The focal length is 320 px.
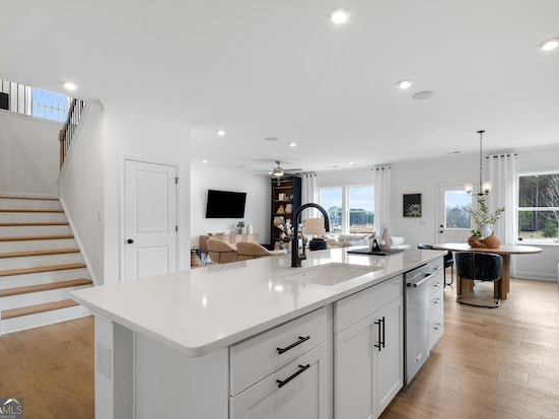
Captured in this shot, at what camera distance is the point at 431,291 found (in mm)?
2546

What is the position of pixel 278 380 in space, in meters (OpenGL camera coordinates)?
(0.00, -0.56, -1.03)

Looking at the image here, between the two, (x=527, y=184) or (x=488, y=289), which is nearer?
(x=488, y=289)

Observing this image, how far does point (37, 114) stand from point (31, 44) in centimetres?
447

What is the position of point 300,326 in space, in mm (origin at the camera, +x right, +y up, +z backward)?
(79, -426, -1155)

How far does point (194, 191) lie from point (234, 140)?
3136 millimetres

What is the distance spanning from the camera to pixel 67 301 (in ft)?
12.4

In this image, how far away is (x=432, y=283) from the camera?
8.47 feet

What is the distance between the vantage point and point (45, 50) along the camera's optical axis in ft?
8.64

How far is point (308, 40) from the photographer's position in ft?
7.95

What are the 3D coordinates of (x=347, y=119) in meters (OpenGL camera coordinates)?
(0.96, 1.27, -4.43)

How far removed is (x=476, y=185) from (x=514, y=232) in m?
1.20

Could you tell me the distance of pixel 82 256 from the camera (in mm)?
4418

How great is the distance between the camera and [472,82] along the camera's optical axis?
3.14 metres

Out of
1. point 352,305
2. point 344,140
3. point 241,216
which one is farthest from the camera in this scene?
point 241,216

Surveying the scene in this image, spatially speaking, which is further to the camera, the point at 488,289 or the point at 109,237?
the point at 488,289

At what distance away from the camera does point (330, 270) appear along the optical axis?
2240 millimetres

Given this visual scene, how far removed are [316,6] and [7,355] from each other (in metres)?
3.66

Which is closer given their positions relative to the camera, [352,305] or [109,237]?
[352,305]

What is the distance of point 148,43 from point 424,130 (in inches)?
161

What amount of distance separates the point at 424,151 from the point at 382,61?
171 inches

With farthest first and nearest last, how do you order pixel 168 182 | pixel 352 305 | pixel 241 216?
pixel 241 216, pixel 168 182, pixel 352 305

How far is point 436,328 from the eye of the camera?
8.97 feet
